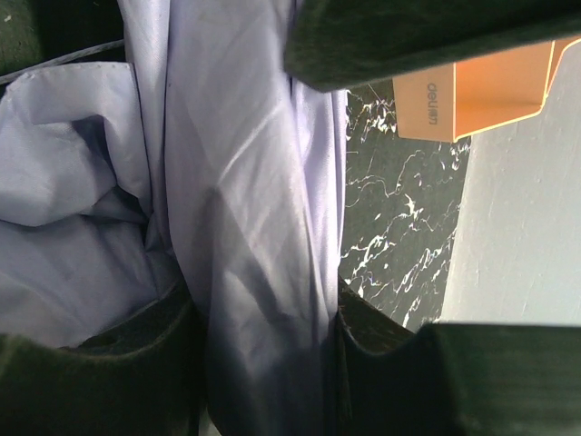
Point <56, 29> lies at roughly 4.0 inches from the camera.
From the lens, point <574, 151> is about 18.9 inches away.
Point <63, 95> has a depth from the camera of 3.6 inches.
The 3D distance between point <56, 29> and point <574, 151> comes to 22.0 inches.
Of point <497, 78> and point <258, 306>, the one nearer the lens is point <258, 306>.
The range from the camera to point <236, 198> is 3.3 inches.
